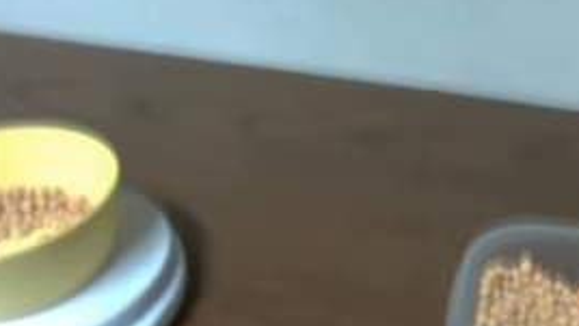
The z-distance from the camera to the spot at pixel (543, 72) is 23.8 inches.
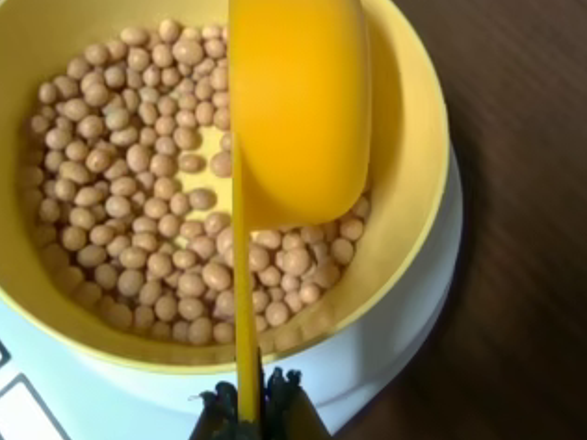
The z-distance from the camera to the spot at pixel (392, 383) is 8.2 inches.
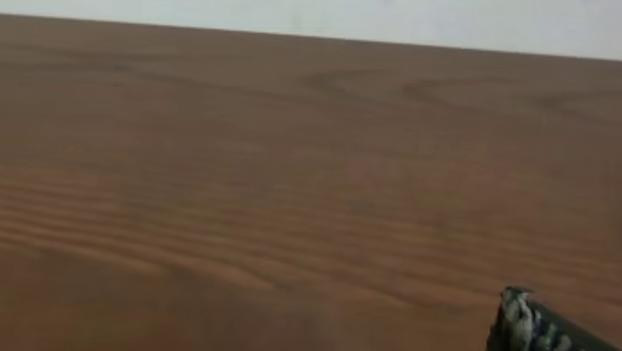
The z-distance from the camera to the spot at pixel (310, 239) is 14.1 inches.
